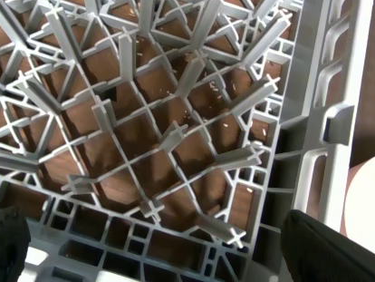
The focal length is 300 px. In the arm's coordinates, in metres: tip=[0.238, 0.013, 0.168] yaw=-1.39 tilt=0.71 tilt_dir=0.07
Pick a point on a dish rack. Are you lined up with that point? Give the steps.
Dish rack: pixel (133, 92)
Spot straight below the gripper: (134, 204)
Offset right in the image ≈ -0.003 m
Offset up in the image ≈ 0.104 m
Image right, in the arm's axes = (cos(yaw), sin(yaw)) = (cos(-1.39), sin(-1.39)) = (0.180, -0.984)
Image up, in the arm's axes = (-sin(yaw), cos(yaw)) = (0.984, 0.180)
Move = offset right · image right + offset up · image up = -0.003 · (0.180, -0.984) + 0.104 · (0.984, 0.180) = (0.102, 0.022) m
Goal = tip + move = (0.238, 0.013) + (0.102, 0.022) = (0.340, 0.035) m
Length of the move = √(0.102² + 0.022²) = 0.104 m
Lined up (within 0.02 m)? 0.104 ≥ 0.02, so no
